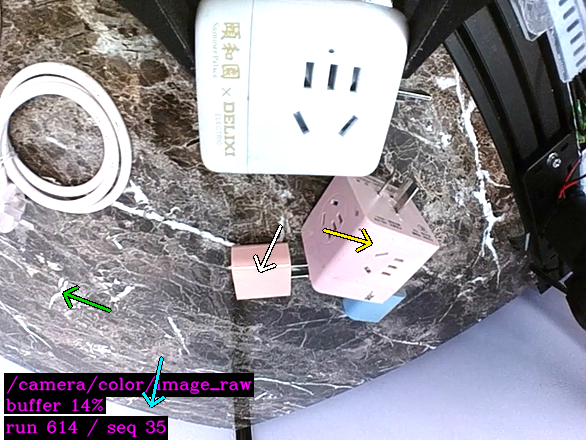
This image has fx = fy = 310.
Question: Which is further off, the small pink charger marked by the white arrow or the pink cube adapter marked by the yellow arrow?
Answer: the small pink charger

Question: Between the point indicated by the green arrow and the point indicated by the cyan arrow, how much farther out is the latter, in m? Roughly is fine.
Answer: 0.22 m

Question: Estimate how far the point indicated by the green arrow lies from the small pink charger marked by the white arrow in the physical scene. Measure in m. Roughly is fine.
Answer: 0.21 m

